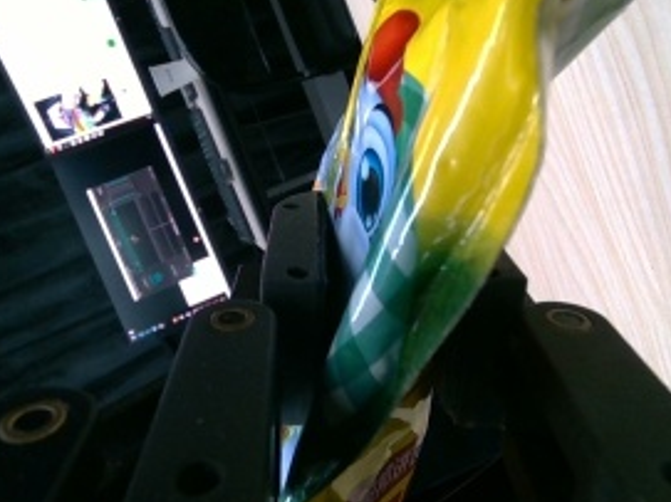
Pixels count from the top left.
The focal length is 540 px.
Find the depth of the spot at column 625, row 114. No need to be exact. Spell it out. Two hundred eighty-seven millimetres.
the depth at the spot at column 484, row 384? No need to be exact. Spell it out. Eighty-five millimetres.
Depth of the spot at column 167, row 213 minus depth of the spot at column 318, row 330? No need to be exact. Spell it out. One thousand seven hundred eight millimetres.
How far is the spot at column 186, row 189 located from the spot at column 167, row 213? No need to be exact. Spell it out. One hundred six millimetres.
